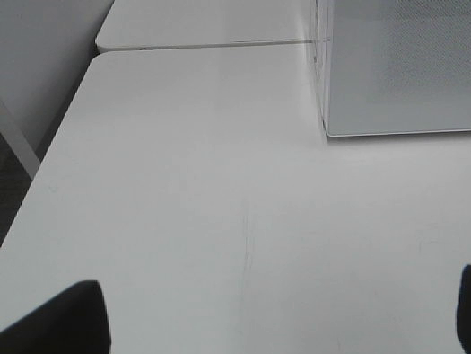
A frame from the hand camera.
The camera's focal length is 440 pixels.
What distance is the microwave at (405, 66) from the robot's fingertips? Tell me briefly. -> Estimated at 39.6 centimetres.
